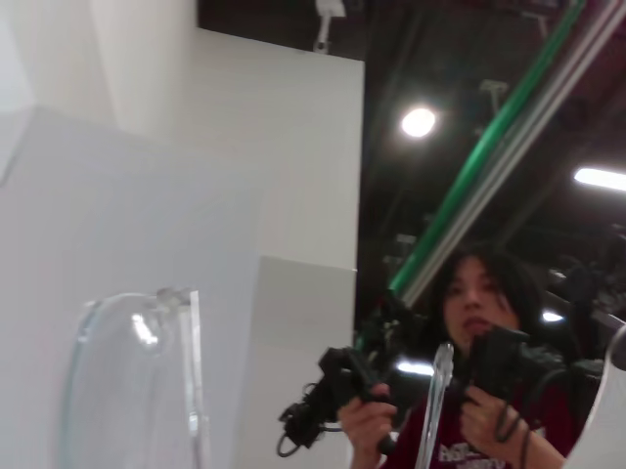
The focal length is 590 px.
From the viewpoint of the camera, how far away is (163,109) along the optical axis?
2014mm

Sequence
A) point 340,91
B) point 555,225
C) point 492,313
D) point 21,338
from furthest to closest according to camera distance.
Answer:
point 555,225 > point 340,91 > point 492,313 > point 21,338

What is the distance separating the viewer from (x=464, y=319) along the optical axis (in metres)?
1.146

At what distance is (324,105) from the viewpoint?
8.220 ft

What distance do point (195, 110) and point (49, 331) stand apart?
1651mm

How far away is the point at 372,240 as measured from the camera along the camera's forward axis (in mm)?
5694

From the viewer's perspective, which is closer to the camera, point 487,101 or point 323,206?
point 323,206

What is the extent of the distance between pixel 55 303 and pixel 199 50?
6.140 ft

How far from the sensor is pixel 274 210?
2.183m

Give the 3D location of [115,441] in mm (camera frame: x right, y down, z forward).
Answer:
(-227, 243, 715)

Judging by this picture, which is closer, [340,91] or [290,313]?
[290,313]

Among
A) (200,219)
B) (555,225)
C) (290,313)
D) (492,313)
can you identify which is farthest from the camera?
(555,225)

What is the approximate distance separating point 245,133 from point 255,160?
130 mm

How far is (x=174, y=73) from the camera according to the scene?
2.130 metres

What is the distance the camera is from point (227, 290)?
2.955ft

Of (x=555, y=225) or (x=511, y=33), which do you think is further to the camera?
(x=555, y=225)

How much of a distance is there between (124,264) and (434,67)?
330.8 cm

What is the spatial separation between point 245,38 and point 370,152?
219.7cm

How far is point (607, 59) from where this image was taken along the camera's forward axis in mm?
3264

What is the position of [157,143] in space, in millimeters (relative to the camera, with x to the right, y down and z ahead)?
(-250, -159, 1004)

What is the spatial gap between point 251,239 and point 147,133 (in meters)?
0.985

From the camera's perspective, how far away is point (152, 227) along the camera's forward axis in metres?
0.911

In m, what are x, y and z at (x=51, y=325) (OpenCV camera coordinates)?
(-0.334, 0.116, 0.786)
